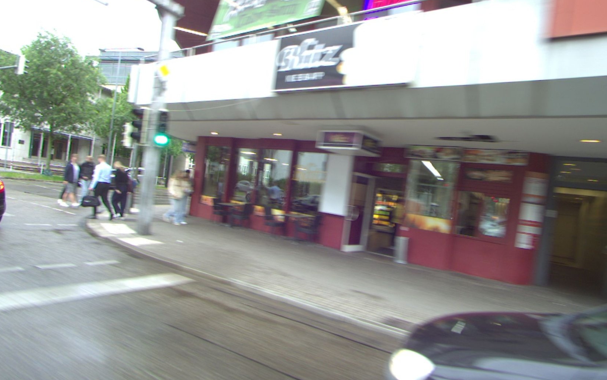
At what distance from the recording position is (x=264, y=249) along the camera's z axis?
881cm

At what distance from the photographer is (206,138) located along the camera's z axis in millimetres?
13813

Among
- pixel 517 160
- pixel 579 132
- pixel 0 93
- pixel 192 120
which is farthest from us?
pixel 0 93

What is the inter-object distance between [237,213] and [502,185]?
826 centimetres

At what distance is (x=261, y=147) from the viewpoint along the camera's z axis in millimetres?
12085

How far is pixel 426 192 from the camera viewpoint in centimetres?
1646

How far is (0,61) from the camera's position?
2081cm

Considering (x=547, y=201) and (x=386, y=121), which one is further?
(x=547, y=201)

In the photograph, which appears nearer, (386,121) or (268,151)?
(386,121)

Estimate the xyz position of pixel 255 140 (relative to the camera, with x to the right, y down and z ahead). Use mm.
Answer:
(-1652, -1619, 12498)

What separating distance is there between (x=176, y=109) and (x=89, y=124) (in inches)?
772

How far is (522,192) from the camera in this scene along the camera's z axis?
26.4 ft

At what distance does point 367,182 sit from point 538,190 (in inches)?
163

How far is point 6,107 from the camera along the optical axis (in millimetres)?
22471

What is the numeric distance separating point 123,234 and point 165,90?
358 centimetres

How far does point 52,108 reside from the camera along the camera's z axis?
78.1 feet

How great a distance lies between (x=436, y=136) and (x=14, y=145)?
136ft

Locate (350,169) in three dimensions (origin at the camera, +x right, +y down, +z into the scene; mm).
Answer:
(1256, -540, 9825)

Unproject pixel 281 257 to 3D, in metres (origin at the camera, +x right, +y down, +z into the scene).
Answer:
(-0.49, 1.44, 8.00)

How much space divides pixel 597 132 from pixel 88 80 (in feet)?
92.8

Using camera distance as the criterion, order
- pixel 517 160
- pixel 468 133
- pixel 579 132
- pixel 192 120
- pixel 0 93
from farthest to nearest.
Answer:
pixel 0 93 > pixel 192 120 > pixel 517 160 > pixel 468 133 > pixel 579 132

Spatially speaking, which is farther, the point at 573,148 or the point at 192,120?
the point at 192,120

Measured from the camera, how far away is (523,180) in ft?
26.4
